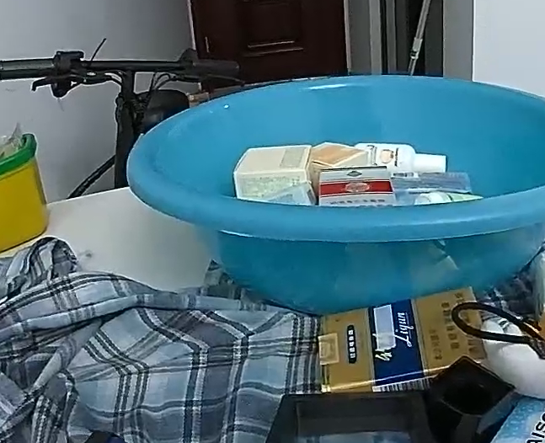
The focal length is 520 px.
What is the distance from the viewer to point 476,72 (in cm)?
151.9

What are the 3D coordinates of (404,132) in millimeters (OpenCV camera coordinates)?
(128, -90, 494)

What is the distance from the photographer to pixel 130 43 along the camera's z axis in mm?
2254

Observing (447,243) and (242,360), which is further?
(242,360)

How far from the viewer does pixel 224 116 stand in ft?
1.517

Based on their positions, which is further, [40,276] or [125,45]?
[125,45]

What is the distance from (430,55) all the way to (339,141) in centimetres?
209.4

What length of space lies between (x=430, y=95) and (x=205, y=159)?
22.6 cm

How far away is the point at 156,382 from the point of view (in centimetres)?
28.7

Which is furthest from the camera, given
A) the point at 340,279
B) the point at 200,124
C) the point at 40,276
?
the point at 200,124

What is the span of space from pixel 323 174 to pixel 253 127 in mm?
101

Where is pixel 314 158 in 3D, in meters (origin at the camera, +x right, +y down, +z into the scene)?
(0.036, -0.055, 0.449)

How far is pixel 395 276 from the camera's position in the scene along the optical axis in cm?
26.3

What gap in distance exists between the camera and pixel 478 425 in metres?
0.189

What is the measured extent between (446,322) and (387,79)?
1.046 ft

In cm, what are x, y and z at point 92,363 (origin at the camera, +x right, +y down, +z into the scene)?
(-11.1, 8.2, 29.1)

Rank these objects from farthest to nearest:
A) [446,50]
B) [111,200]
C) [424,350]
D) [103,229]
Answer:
[446,50] > [111,200] > [103,229] > [424,350]

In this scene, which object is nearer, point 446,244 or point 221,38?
point 446,244

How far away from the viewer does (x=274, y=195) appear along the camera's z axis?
1.240ft

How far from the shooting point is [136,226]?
487 mm

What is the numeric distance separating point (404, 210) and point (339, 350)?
85 millimetres

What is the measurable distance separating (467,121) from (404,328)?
27.6 cm

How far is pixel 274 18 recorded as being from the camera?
12.892 feet
